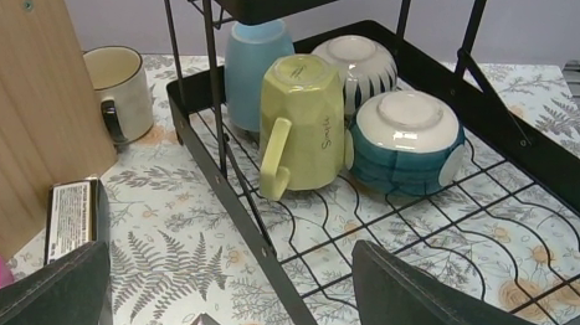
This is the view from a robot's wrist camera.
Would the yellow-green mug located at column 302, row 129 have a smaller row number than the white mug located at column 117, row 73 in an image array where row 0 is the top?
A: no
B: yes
A
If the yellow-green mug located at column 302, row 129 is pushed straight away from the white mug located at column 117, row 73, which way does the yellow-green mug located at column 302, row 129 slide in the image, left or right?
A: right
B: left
A
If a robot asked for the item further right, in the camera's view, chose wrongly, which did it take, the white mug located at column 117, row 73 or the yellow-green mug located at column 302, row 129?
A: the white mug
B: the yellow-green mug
A
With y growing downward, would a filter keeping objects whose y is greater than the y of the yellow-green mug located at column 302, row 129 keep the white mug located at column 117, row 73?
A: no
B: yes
A
